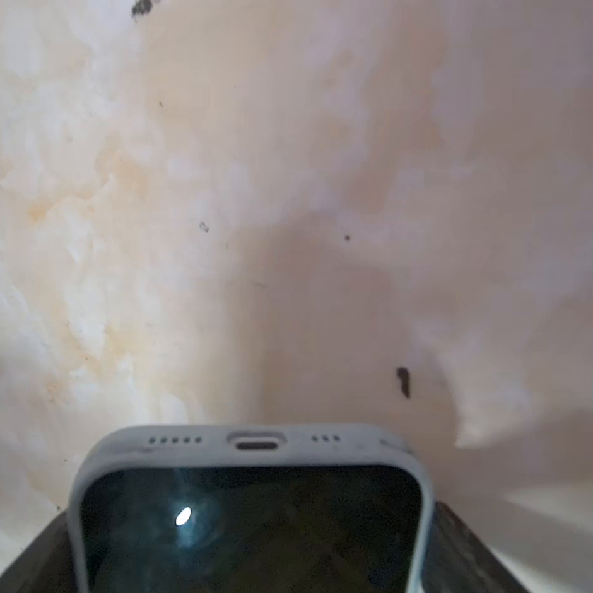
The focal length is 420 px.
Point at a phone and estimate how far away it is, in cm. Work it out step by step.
Location: (250, 538)
Edge pixels: (73, 554), (422, 554)
Apparent span = 422 − 73 = 349 px
Physical span ≈ 7.0 cm
Distance from the camera = focal length × physical span / apparent span = 420 × 7.0 / 349 = 8.4 cm
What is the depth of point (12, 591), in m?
0.071
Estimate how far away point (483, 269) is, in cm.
8.2
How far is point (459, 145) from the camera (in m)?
0.081
